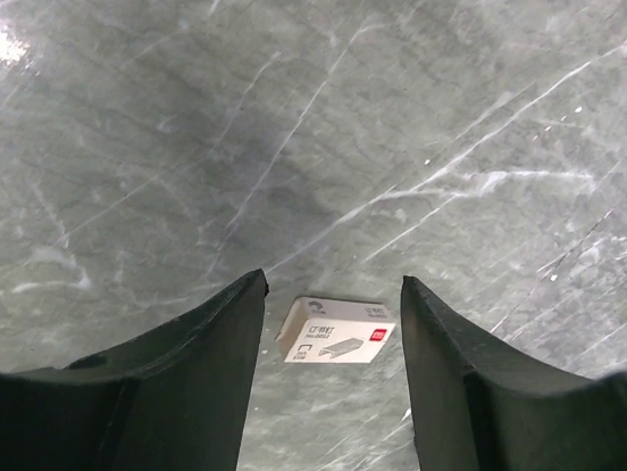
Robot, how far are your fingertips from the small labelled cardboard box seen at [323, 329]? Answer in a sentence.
The gap between the jaw tips and the small labelled cardboard box is about 3 inches.
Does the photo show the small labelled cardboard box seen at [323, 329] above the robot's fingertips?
No.
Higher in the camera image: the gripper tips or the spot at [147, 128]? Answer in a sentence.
The spot at [147, 128] is higher in the camera image.
